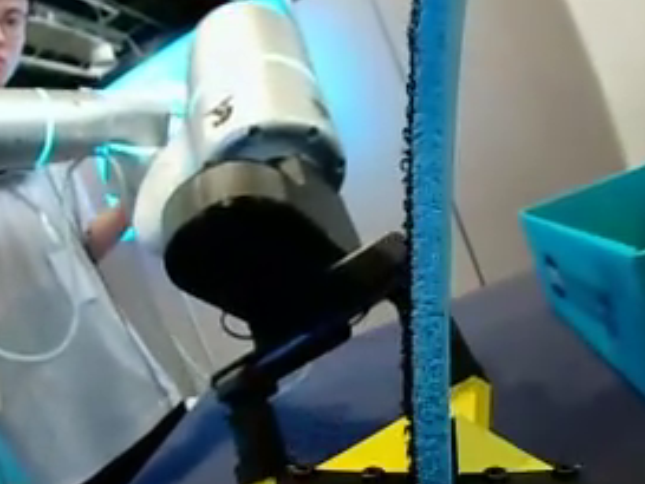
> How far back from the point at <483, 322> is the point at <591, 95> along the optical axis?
0.71 meters
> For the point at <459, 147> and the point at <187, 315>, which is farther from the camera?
The point at <187, 315>
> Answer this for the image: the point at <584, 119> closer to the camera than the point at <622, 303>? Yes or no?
No
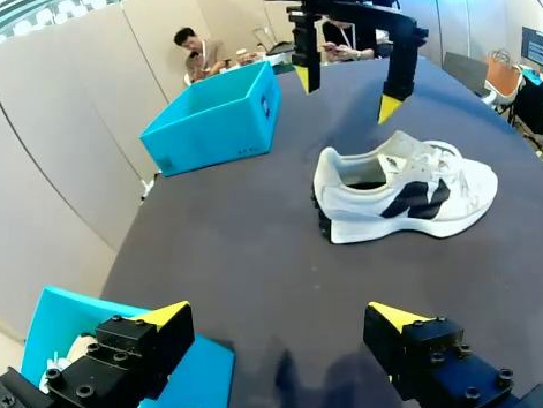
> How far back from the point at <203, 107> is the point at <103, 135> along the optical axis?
0.69 meters
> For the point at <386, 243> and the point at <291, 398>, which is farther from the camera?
The point at <386, 243>
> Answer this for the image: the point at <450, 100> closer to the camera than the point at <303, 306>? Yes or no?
No
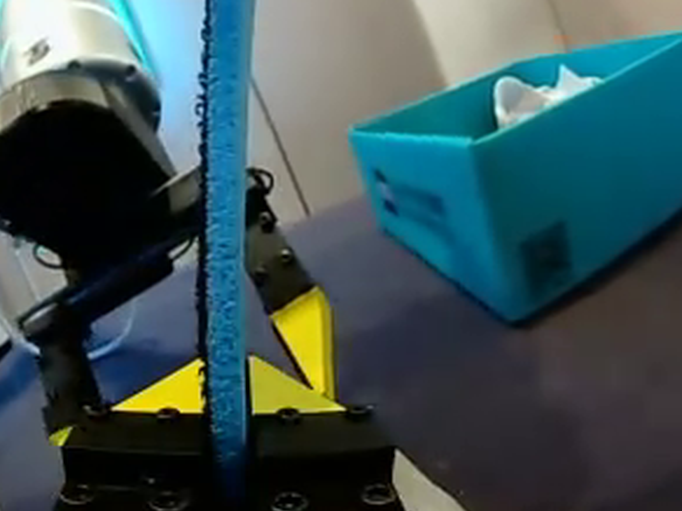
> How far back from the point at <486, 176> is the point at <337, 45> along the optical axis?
1.33 meters
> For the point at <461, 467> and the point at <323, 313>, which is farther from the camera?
The point at <461, 467>
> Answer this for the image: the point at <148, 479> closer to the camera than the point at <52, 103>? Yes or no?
Yes
